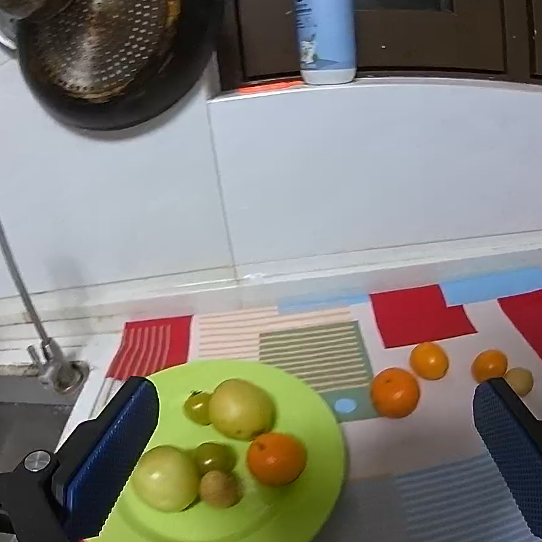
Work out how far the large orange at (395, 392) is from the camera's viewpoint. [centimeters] Close to 29.2 centimeters.
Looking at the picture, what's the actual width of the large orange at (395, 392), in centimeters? Probably around 4.0 centimeters.
